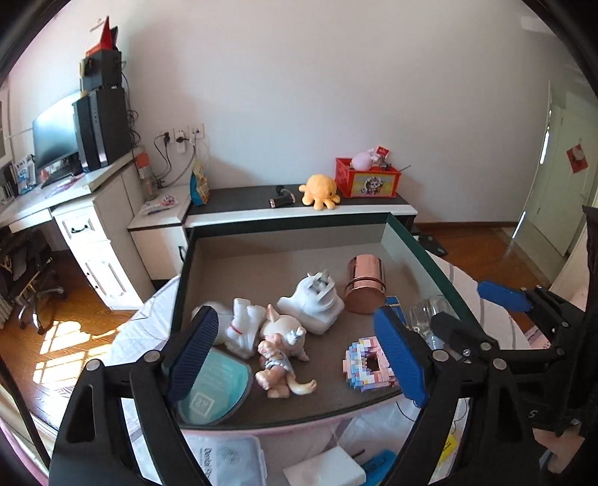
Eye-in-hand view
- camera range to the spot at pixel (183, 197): 1.043 meters.
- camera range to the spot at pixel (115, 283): 0.866 meters.
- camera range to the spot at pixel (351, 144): 1.218 meters.
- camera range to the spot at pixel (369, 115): 1.122 meters.
